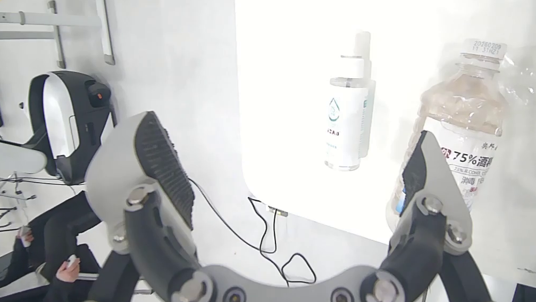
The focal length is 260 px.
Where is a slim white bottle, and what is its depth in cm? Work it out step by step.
Location: (349, 89)
Endpoints: (339, 169), (352, 55)
Span in pixels = sqrt((352 - 339)^2 + (169 - 55)^2) = 115 px
Physical span: about 11.6 cm
Distance from the camera = focal length * physical span / span in pixels = 260 * 11.6 / 115 = 26.2 cm
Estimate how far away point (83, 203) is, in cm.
136.3
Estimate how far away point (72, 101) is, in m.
1.41
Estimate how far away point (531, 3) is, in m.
0.19
